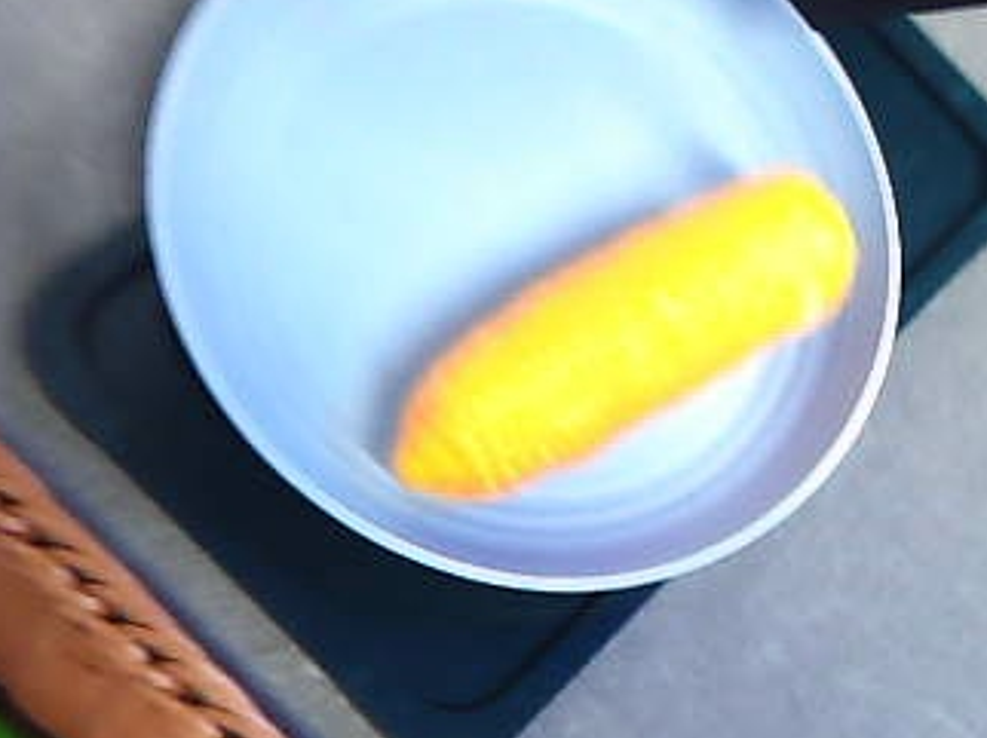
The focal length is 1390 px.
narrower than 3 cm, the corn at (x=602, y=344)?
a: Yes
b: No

b

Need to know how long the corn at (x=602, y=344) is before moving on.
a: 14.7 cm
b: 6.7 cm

a

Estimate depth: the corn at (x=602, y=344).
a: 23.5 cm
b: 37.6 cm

b

